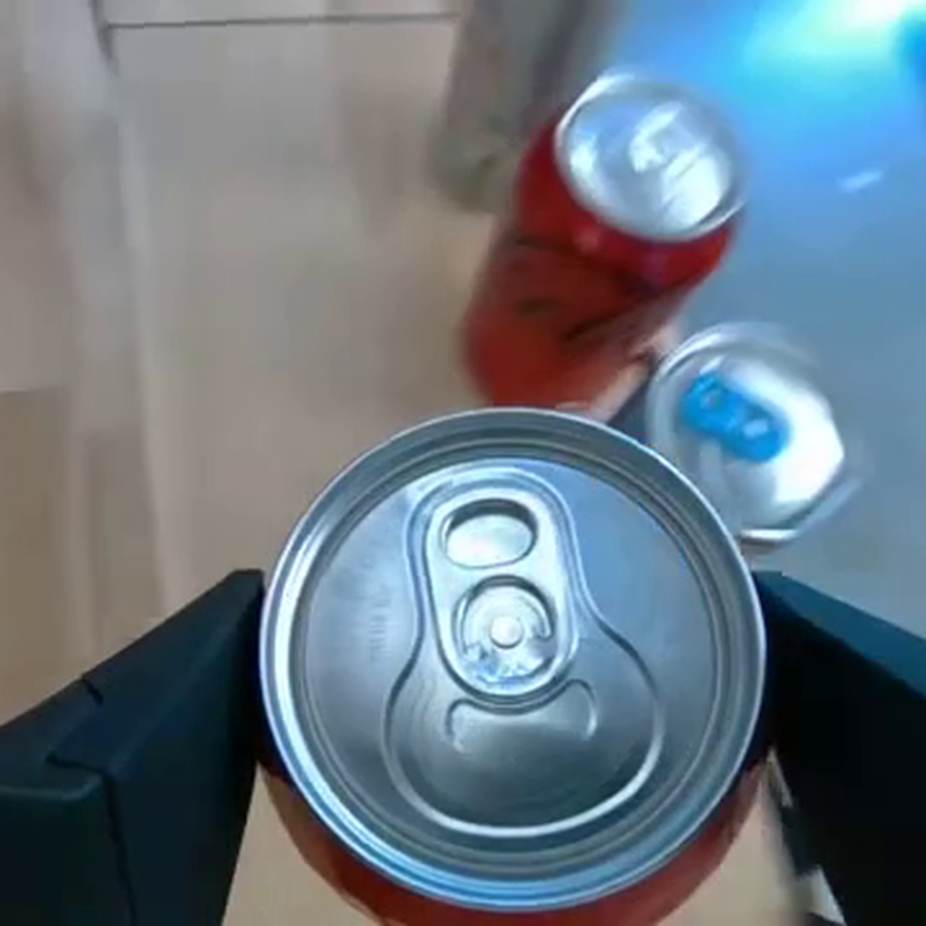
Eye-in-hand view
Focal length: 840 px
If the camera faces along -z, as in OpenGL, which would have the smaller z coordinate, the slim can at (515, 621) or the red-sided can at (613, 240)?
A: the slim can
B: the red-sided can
B: the red-sided can
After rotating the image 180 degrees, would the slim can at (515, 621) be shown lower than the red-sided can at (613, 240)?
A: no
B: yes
A: no
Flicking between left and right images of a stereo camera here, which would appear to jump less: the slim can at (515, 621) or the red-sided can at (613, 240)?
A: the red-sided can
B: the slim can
A: the red-sided can
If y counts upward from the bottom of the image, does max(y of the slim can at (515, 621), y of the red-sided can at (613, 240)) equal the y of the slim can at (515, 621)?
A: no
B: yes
A: no
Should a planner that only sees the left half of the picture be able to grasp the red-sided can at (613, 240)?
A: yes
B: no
B: no
